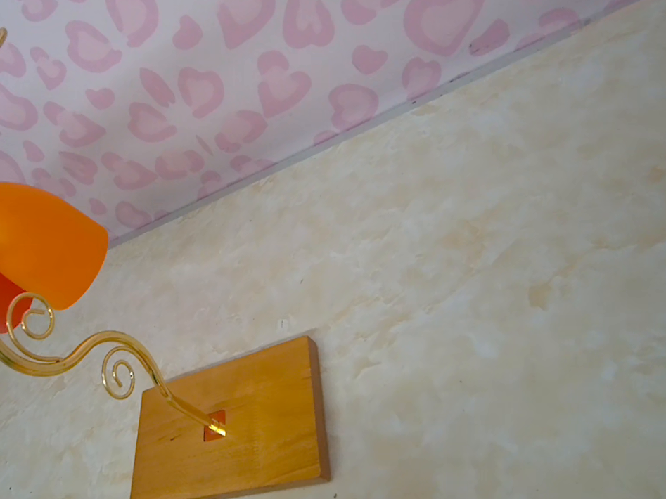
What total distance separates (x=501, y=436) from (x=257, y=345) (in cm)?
23.3

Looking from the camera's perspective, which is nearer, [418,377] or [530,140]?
[418,377]

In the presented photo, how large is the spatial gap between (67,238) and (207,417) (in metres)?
0.199

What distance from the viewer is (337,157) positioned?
1.899 feet

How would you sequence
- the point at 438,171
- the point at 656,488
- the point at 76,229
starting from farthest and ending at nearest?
the point at 438,171 > the point at 76,229 > the point at 656,488

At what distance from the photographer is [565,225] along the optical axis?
421mm

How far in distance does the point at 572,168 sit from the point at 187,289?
41.0cm

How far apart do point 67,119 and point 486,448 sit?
0.589m

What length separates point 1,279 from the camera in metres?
0.338

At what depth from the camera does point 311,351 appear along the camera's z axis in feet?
1.438

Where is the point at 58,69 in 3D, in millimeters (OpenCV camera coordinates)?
(-335, -208, 530)

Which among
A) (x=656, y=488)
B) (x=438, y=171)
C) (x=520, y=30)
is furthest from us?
(x=520, y=30)

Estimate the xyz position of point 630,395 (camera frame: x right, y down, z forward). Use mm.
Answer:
(177, 87, 343)

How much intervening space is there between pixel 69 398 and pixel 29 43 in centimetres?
42.9

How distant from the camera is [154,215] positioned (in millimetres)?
727

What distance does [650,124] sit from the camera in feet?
1.441

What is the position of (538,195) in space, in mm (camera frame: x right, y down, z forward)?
(159, -39, 446)

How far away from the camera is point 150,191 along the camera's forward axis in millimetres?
687

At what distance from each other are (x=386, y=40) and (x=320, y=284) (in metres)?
0.253

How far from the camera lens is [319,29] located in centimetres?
52.7

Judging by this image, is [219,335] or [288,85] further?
[288,85]

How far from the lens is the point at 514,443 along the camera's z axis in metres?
0.350

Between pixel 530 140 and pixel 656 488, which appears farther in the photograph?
pixel 530 140
